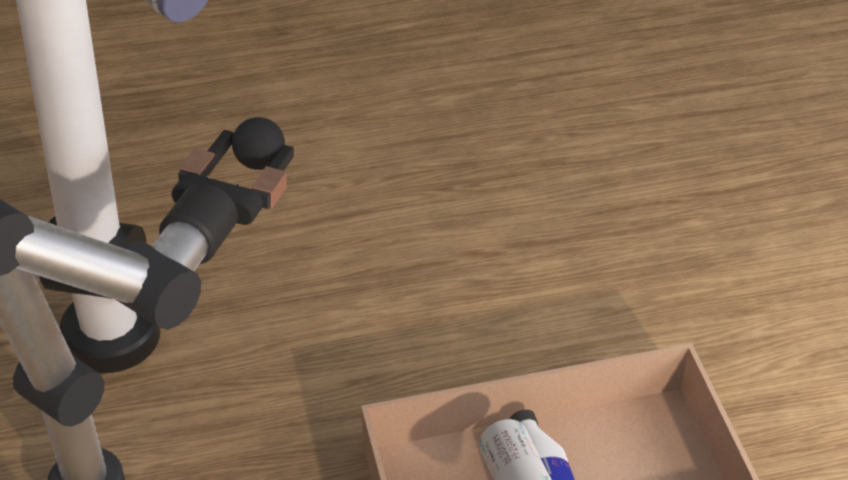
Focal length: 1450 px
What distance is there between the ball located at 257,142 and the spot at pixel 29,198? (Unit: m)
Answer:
0.53 m.
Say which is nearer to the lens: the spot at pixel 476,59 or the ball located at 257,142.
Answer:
The ball located at 257,142.
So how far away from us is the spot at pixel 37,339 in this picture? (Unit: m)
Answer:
1.35 m.
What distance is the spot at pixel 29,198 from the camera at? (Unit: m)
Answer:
1.91 m.
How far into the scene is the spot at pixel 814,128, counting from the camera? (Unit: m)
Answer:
2.01 m.
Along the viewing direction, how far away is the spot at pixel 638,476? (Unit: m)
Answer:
1.59 m.
